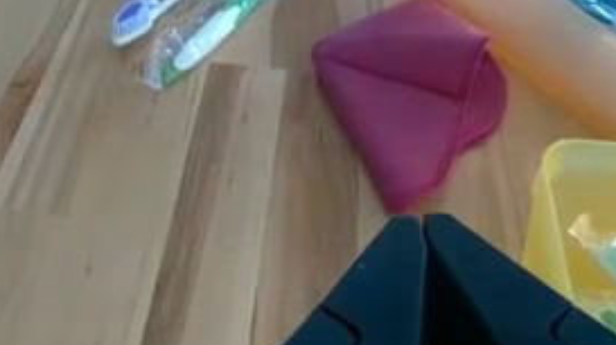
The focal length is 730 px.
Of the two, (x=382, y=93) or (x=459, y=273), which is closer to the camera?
(x=459, y=273)

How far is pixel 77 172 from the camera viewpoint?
36.5 cm

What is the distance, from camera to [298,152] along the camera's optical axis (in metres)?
0.380

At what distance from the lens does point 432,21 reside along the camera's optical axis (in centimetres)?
41.2

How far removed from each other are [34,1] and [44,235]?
0.176 m

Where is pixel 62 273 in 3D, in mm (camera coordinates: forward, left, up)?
(329, 106, -43)

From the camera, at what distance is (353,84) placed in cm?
39.8

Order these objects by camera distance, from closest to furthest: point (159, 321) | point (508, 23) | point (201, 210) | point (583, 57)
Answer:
point (159, 321), point (201, 210), point (583, 57), point (508, 23)

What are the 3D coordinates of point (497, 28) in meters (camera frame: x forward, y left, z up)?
(0.424, -0.114, 0.087)

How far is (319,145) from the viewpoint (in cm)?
38.4

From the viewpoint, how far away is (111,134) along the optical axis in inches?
15.05

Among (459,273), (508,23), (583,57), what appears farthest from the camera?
(508,23)

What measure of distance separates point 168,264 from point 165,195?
4.0cm

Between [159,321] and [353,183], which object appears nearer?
[159,321]

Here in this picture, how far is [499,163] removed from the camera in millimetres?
381

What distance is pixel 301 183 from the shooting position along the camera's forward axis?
36.6cm

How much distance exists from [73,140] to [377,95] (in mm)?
159

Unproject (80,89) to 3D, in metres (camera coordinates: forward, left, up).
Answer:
(0.402, 0.123, 0.046)

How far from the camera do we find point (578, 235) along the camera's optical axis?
29.8 centimetres

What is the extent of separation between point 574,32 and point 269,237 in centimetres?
19.6

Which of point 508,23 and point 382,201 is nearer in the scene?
point 382,201

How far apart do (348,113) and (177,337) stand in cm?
14.6
